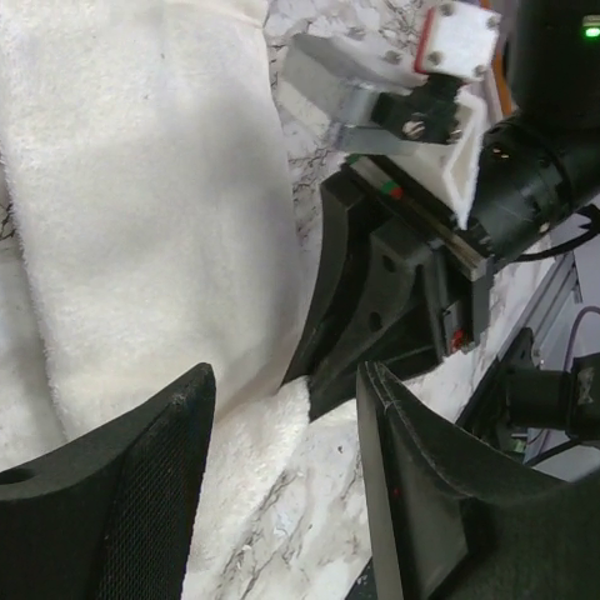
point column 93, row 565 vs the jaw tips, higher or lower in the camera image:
Lower
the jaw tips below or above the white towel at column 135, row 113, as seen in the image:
Below
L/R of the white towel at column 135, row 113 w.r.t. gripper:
Left
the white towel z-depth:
0.231 m
